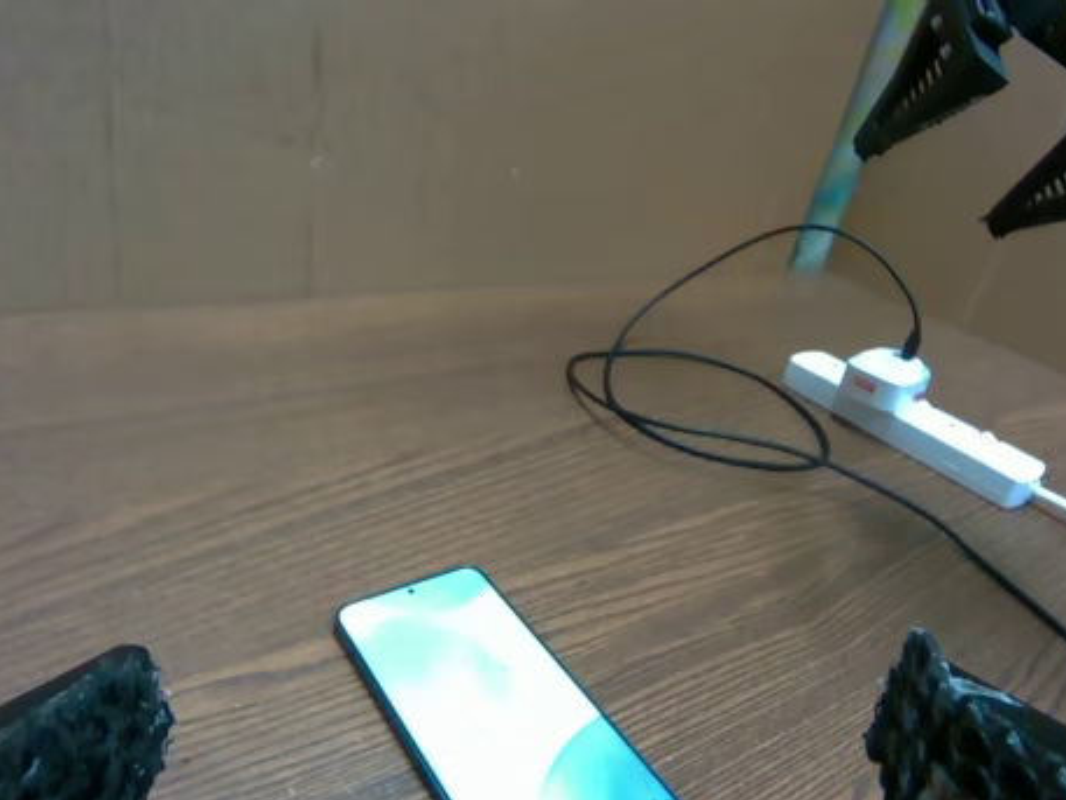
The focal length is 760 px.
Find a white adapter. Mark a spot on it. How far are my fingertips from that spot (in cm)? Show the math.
Where the fingertips would meet: pixel (527, 690), depth ≈ 9.5 cm
White adapter: pixel (873, 388), depth ≈ 58.1 cm
Ahead = object depth − fingertip depth = 58.1 − 9.5 = 48.6 cm
Right of the fingertips ≈ 26.1 cm
Down from the fingertips ≈ -6.0 cm
Straight-line distance = √(ahead² + right² + down²) = √(48.6² + 26.1² + (-6.0)²) = 55.5 cm
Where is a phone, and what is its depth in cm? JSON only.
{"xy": [537, 770], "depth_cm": 27.9}
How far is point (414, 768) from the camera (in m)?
0.279
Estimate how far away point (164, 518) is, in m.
0.371
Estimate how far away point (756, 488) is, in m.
0.501
